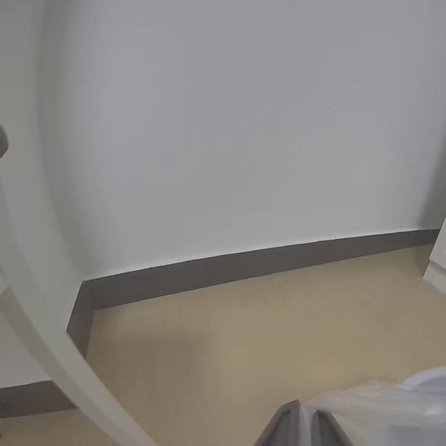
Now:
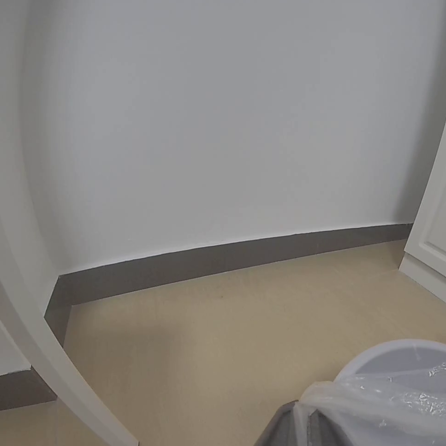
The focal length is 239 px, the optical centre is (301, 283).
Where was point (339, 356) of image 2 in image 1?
[364, 369]
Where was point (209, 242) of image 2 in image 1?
[234, 248]
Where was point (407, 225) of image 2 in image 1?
[432, 232]
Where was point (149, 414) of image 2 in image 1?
[175, 425]
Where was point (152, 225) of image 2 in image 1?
[177, 232]
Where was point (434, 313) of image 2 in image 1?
out of view
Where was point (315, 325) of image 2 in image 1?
[340, 336]
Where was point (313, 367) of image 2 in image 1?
[339, 380]
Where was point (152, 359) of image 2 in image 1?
[177, 368]
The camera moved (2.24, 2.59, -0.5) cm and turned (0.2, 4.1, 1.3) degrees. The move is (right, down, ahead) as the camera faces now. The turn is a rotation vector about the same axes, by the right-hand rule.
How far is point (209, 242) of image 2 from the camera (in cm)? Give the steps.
In image 1: (234, 248)
Lens distortion: small
Without the rotation = (234, 248) rotated by (-0.2, -4.1, -1.3) degrees = (214, 250)
Parallax in y = 250 - 242 = 8 px, too small to triangulate
Depth by eye ≈ 63.4 cm
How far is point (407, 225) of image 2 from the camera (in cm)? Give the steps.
In image 1: (432, 232)
Lens distortion: too large to triangulate
Depth by eye ≈ 113.9 cm
